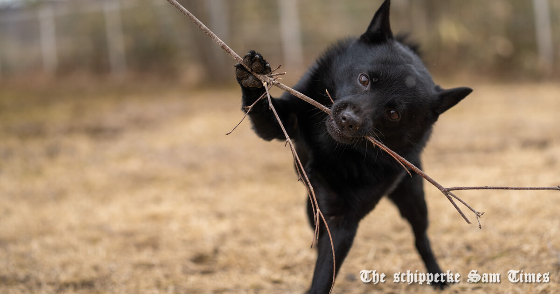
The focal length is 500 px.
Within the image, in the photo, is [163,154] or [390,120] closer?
[390,120]

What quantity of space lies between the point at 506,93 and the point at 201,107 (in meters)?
5.80

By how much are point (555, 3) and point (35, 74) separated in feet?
38.0

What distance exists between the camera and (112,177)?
571 cm

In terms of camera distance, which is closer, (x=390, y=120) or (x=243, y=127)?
(x=390, y=120)

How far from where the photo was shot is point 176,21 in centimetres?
1209

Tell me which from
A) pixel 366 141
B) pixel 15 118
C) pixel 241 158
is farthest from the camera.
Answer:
pixel 15 118

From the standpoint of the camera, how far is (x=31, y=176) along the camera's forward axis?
5.77 m

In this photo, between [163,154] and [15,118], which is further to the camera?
[15,118]

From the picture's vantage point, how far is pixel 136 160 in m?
6.34

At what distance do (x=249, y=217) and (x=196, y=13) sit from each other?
6.67 m

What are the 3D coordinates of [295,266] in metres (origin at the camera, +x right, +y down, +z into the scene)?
(0.11, 0.85, 3.54)

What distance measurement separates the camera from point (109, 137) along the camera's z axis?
7352 millimetres

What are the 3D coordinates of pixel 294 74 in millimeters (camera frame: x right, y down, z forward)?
(322, -1588, 10852)

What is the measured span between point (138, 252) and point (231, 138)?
3.87 m

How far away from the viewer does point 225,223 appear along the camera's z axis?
14.4ft

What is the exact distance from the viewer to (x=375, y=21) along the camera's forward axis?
2680 millimetres

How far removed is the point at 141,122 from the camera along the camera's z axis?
809cm

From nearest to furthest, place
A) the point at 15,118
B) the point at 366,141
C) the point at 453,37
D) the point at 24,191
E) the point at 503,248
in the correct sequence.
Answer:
1. the point at 366,141
2. the point at 503,248
3. the point at 24,191
4. the point at 15,118
5. the point at 453,37

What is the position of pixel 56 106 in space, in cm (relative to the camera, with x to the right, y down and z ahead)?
(-399, -73, 884)

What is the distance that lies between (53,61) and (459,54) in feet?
30.8

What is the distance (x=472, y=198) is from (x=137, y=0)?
9.90 metres

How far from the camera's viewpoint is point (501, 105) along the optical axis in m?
8.62
